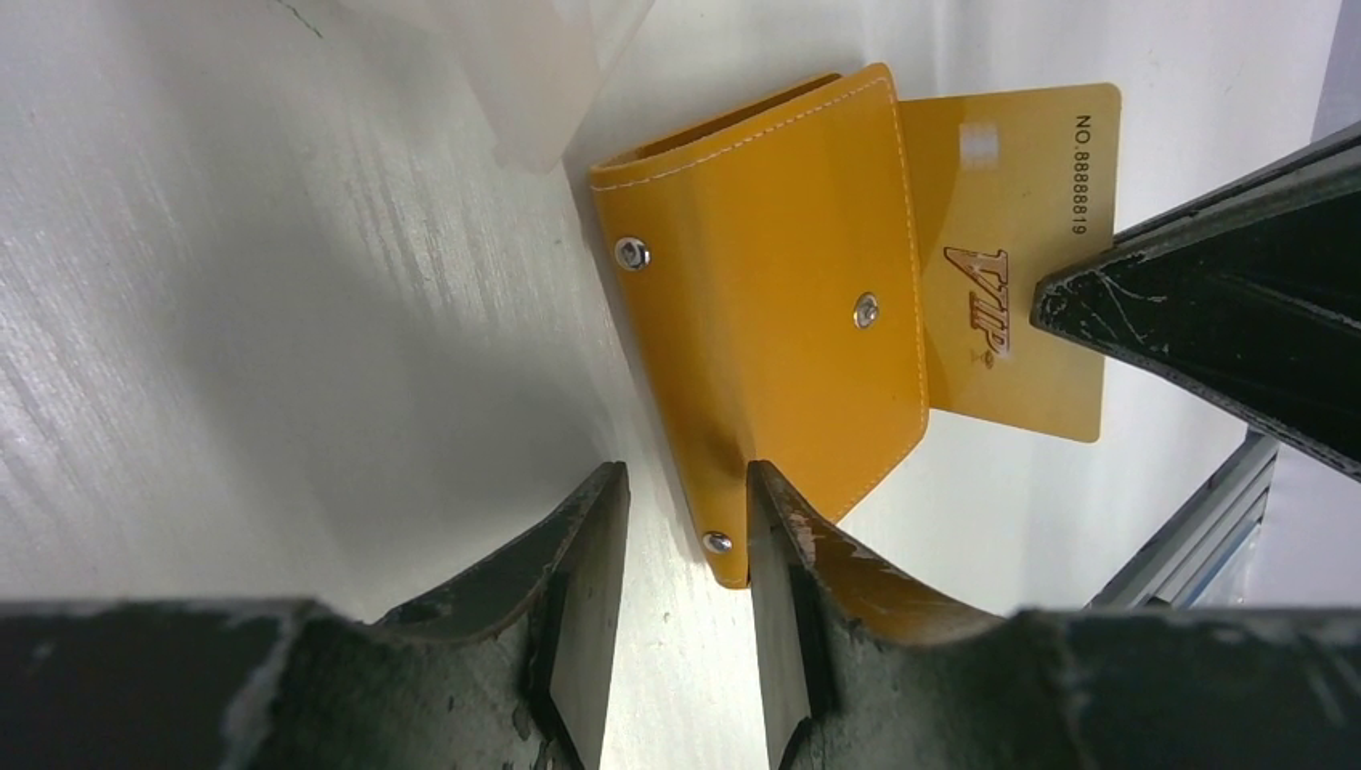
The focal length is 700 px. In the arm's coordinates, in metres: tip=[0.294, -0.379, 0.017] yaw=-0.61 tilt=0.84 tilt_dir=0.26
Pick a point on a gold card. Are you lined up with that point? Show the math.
Gold card: at (1008, 151)
Going straight down, the gripper lands at: (654, 458)
Offset right in the image ≈ 0.067 m
Offset up in the image ≈ 0.066 m
Image right, in the arm's axes = (cos(yaw), sin(yaw)) = (cos(-0.61), sin(-0.61)) = (0.820, -0.573)
Image up, in the arm's axes = (-sin(yaw), cos(yaw)) = (0.573, 0.820)
Move = offset right × image right + offset up × image up = 0.067 × (0.820, -0.573) + 0.066 × (0.573, 0.820) = (0.093, 0.016) m
Target = tip + move = (0.294, -0.379) + (0.093, 0.016) = (0.387, -0.363) m
Length of the move = √(0.093² + 0.016²) = 0.094 m
Lined up (within 0.02 m)? 0.094 ≥ 0.02, so no
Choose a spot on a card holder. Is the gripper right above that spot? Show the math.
Card holder: at (753, 207)
Going straight down, the gripper lands at: (654, 458)
Offset right in the image ≈ 0.013 m
Offset up in the image ≈ 0.054 m
Image right, in the arm's axes = (cos(yaw), sin(yaw)) = (cos(-0.61), sin(-0.61)) = (0.820, -0.573)
Image up, in the arm's axes = (-sin(yaw), cos(yaw)) = (0.573, 0.820)
Move = offset right × image right + offset up × image up = 0.013 × (0.820, -0.573) + 0.054 × (0.573, 0.820) = (0.042, 0.037) m
Target = tip + move = (0.294, -0.379) + (0.042, 0.037) = (0.336, -0.342) m
Length of the move = √(0.042² + 0.037²) = 0.056 m
Lined up (within 0.02 m)? 0.056 ≥ 0.02, so no
